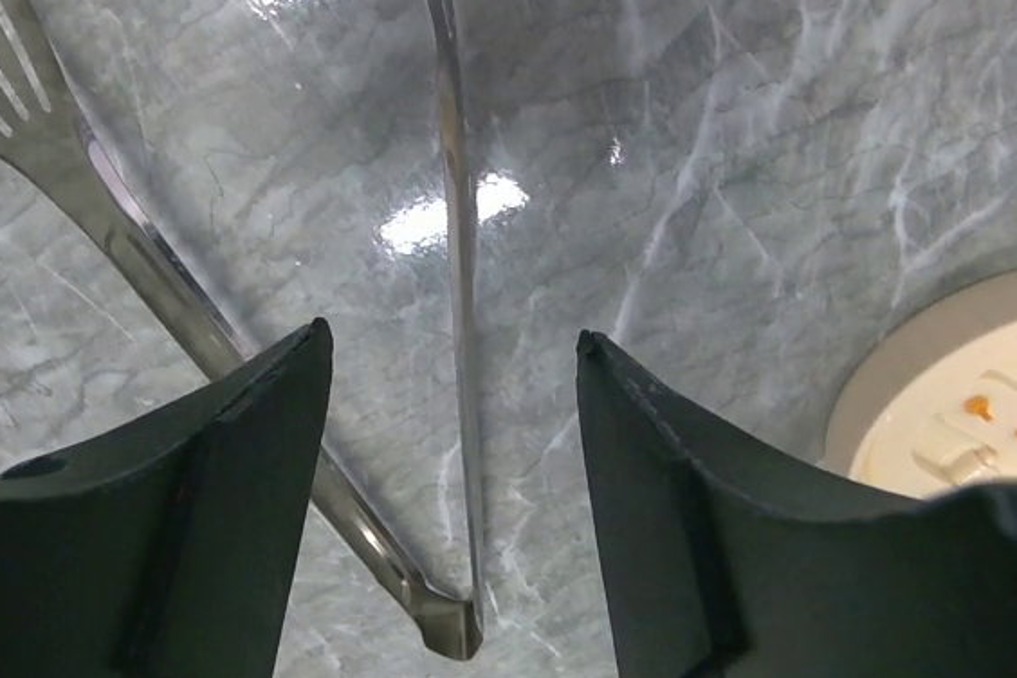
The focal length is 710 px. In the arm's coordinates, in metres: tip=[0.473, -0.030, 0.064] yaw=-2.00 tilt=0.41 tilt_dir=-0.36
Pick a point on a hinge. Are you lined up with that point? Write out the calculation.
Hinge: at (448, 639)
Where the gripper would land: (466, 239)
Gap right in the image ~ -0.006 m
Gap up in the image ~ -0.152 m
Image right, in the arm's axes = (cos(yaw), sin(yaw)) = (cos(-2.00), sin(-2.00)) = (-0.416, -0.909)
Image up, in the arm's axes = (-sin(yaw), cos(yaw)) = (0.909, -0.416)
Move = gap right * image right + gap up * image up = -0.006 * (-0.416, -0.909) + (-0.152) * (0.909, -0.416) = (-0.136, 0.069) m
New position = tip + move = (0.473, -0.030) + (-0.136, 0.069) = (0.337, 0.039) m
Length of the move = sqrt((-0.136)**2 + 0.069**2) = 0.153 m
Lined up (within 0.02 m)? 0.153 >= 0.02, so no
